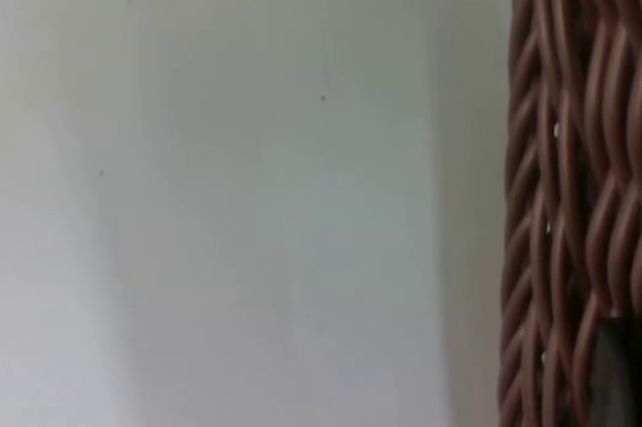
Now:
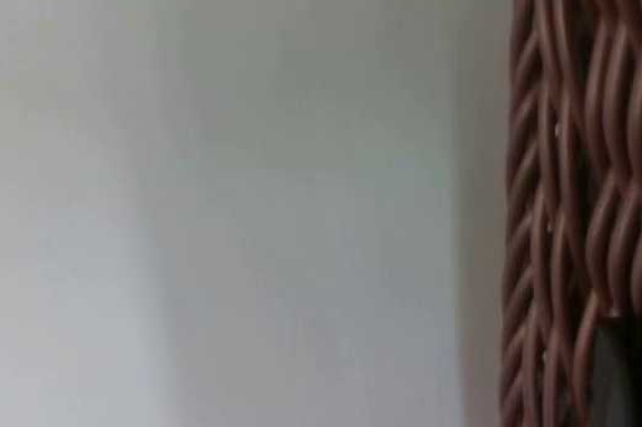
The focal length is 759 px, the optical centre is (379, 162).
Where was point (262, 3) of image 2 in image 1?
[190, 85]
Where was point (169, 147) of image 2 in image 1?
[98, 224]
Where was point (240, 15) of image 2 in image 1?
[168, 97]
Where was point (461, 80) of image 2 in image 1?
[384, 152]
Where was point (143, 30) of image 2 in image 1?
[73, 114]
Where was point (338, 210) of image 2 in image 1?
[266, 279]
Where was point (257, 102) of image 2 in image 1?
[185, 178]
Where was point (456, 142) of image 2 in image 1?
[380, 210]
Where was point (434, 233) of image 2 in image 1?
[360, 298]
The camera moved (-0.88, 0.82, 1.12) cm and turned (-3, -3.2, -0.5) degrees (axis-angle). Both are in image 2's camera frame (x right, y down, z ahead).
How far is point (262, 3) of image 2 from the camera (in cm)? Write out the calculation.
In image 1: (190, 85)
Lens distortion: small
With the camera's turn undone = (190, 85) rotated by (3, 3.2, 0.5) degrees = (234, 44)
Parallax in y = 44 - 3 = 41 px
Pixels from centre = 44 - 162 = -118 px
Depth = (focal length · move down - pixels from centre · move ahead) / parallax = (759 · 0.82 - (-118) · 1.12) / 41 = (622.38 - (-132.16)) / 41 = 754.54 / 41 = 18.4 cm
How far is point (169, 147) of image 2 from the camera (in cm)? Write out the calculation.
In image 1: (98, 224)
Lens distortion: small
With the camera's turn undone = (98, 224) rotated by (3, 3.2, 0.5) degrees = (146, 181)
Parallax in y = 181 - 147 = 34 px
Pixels from centre = 181 - 162 = 19 px
Depth = (focal length · move down - pixels from centre · move ahead) / parallax = (759 · 0.82 - 19 · 1.12) / 34 = (622.38 - 21.28) / 34 = 601.1 / 34 = 17.7 cm
